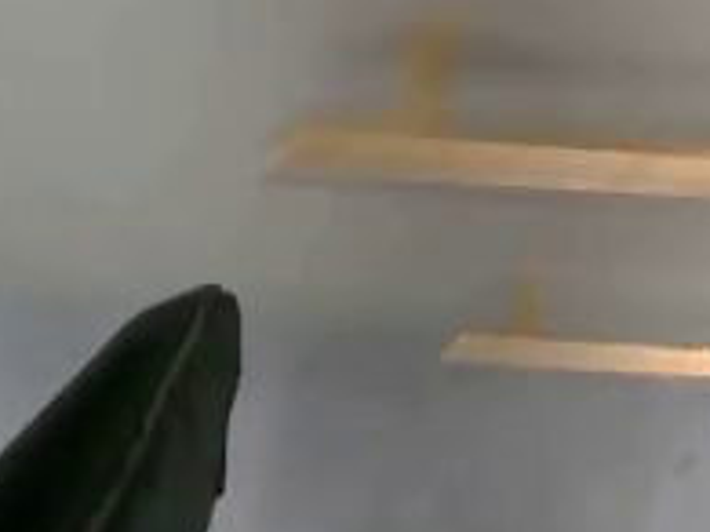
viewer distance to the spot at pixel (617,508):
629 millimetres
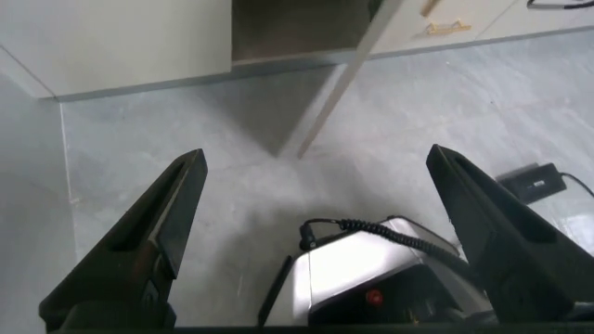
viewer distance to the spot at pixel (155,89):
834 millimetres
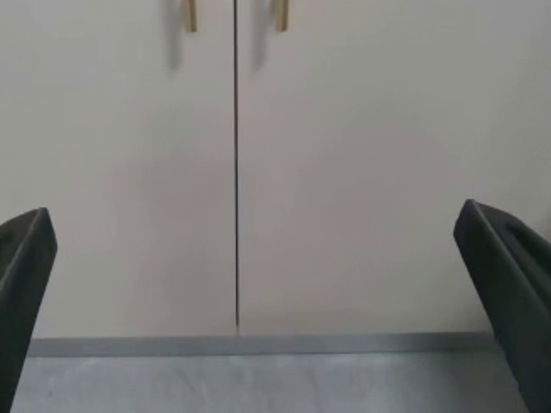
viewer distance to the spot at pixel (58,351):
851 millimetres
